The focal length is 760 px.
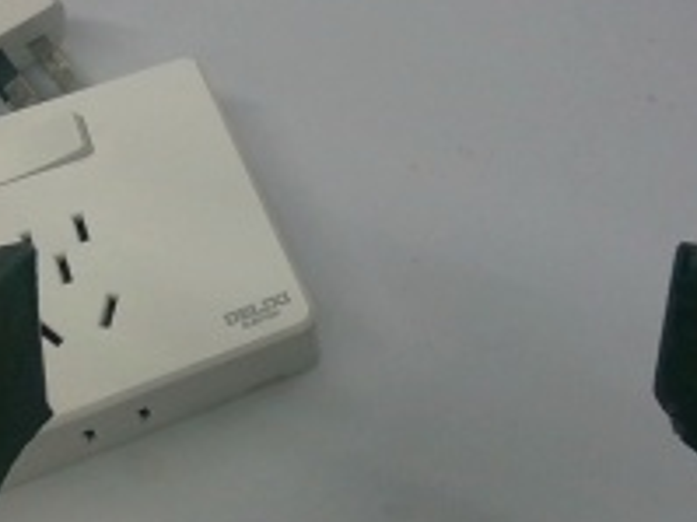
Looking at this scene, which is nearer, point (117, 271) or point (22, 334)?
point (22, 334)

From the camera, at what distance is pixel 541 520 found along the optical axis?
17.1 centimetres

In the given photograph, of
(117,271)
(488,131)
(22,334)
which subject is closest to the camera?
(22,334)

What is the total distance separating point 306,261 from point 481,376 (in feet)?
0.171

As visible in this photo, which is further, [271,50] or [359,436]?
[271,50]

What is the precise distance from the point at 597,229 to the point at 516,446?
2.51 inches

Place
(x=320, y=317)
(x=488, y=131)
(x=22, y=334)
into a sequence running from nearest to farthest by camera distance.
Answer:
(x=22, y=334) → (x=320, y=317) → (x=488, y=131)

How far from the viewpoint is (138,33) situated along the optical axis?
23.5 cm

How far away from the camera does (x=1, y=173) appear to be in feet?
0.586

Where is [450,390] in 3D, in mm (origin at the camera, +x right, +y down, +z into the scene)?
(23, 31, 184)

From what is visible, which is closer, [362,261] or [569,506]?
[569,506]

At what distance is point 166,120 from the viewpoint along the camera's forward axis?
18.9 cm

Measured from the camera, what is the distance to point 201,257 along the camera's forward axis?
171 mm

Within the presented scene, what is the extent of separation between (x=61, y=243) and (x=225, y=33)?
3.85 inches

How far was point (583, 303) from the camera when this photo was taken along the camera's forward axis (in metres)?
0.196

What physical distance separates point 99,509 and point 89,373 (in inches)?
1.31

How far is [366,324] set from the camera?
0.626 ft

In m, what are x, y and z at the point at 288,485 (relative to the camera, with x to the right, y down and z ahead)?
(-0.014, 0.050, 0.171)

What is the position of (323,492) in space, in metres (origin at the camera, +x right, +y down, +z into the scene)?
(-0.006, 0.051, 0.171)

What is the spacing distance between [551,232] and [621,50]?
7.1 cm

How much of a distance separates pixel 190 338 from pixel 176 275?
16 millimetres

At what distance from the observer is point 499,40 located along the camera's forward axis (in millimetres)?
237

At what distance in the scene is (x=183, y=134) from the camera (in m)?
0.187
